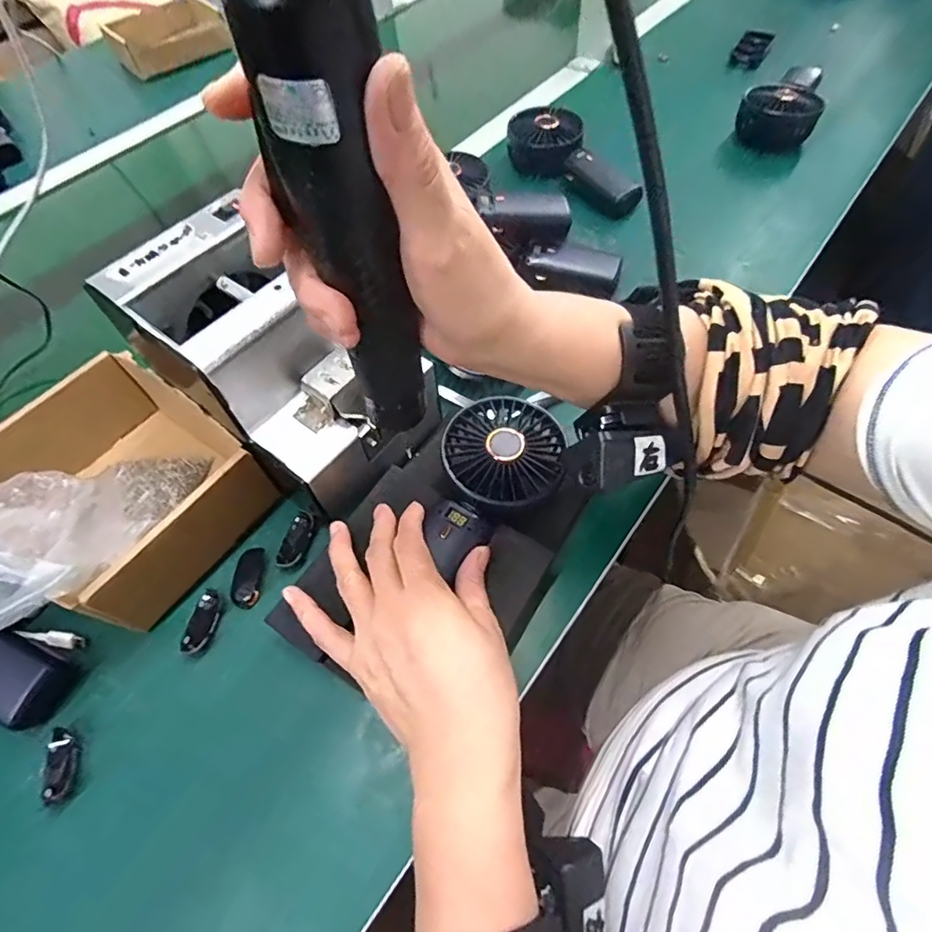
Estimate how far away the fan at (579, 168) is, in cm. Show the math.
Endpoints: (508, 123), (642, 190)
True size ≈ 16.3 cm
Size in pixels = √((642 - 508)² + (190 - 123)²) = 150 px
Focal length ≈ 520 px
Distance = focal length × true size / size in pixels = 520 × 16.3 / 150 = 56.5 cm
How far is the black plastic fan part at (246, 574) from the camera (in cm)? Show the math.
Endpoints: (256, 547), (242, 608)
True size ≈ 4.4 cm
Size in pixels = √((256 - 242)² + (608 - 547)²) = 63 px
Distance = focal length × true size / size in pixels = 520 × 4.4 / 63 = 36.3 cm
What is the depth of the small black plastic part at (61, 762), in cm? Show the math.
Endpoints: (66, 728), (55, 807)
True size ≈ 4.8 cm
Size in pixels = √((66 - 55)² + (807 - 728)²) = 80 px
Distance = focal length × true size / size in pixels = 520 × 4.8 / 80 = 31.2 cm
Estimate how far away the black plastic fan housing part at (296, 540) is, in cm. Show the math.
Endpoints: (309, 512), (285, 570)
True size ≈ 4.6 cm
Size in pixels = √((309 - 285)² + (570 - 512)²) = 63 px
Distance = focal length × true size / size in pixels = 520 × 4.6 / 63 = 38.0 cm
